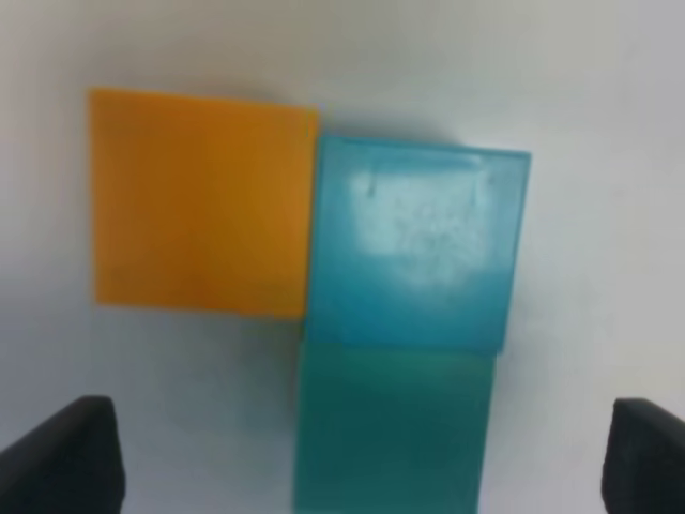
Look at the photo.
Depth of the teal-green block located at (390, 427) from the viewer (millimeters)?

132 mm.

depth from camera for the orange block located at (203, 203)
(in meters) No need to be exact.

0.12 m.

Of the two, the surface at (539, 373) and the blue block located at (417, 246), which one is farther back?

The surface at (539, 373).

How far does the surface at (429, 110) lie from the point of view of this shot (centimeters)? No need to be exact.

17 cm.

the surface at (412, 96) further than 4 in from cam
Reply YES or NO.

YES.

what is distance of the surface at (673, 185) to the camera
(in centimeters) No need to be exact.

18 cm.

